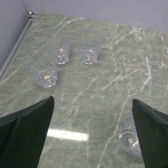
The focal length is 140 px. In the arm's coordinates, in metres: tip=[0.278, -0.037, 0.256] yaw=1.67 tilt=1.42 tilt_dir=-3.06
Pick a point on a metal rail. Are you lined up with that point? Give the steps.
Metal rail: pixel (7, 63)
Spot straight below the gripper: (84, 139)
Gap right in the image: about -0.277 m
Gap up in the image: about 0.237 m
Image right, in the arm's axes = (cos(yaw), sin(yaw)) = (cos(1.67), sin(1.67)) = (-0.099, 0.995)
Image up, in the arm's axes = (-sin(yaw), cos(yaw)) = (-0.995, -0.099)
Move = gap right * image right + gap up * image up = -0.277 * (-0.099, 0.995) + 0.237 * (-0.995, -0.099) = (-0.208, -0.299) m
Target = tip + move = (0.278, -0.037) + (-0.208, -0.299) = (0.070, -0.336) m
Distance to move = sqrt((-0.208)^2 + (-0.299)^2) = 0.364 m
Lined up (within 0.02 m)? 0.364 >= 0.02, so no
